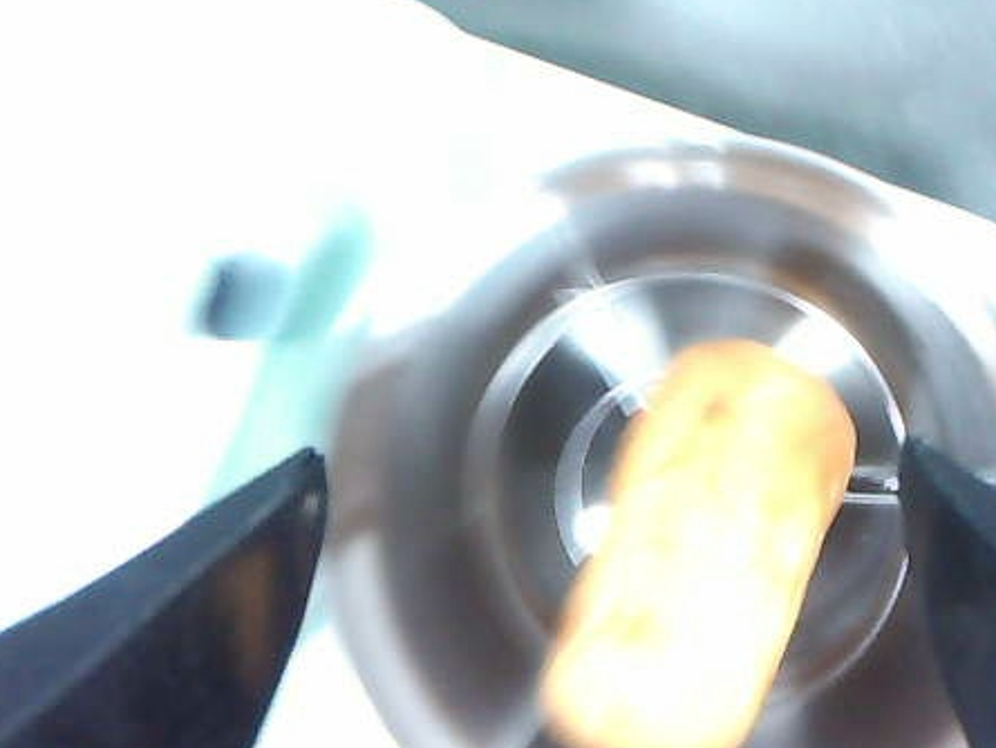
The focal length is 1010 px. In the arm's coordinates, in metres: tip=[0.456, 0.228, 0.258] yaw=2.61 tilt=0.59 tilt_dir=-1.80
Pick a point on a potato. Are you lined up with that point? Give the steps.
Potato: at (735, 462)
Spot straight below the gripper: (680, 463)
Error right in the image ≈ 0.010 m
Error up in the image ≈ 0.000 m
Image right, in the arm's axes = (cos(yaw), sin(yaw)) = (cos(2.61), sin(2.61)) = (-0.862, 0.507)
Image up, in the arm's axes = (-sin(yaw), cos(yaw)) = (-0.507, -0.862)
Move = error right × image right + error up × image up = 0.010 × (-0.862, 0.507) + 0.000 × (-0.507, -0.862) = (-0.009, 0.005) m
Goal = tip + move = (0.456, 0.228) + (-0.009, 0.005) = (0.447, 0.233) m
Length of the move = √((-0.009)² + 0.005²) = 0.010 m
Lined up (within 0.02 m)? 0.010 < 0.02, so yes
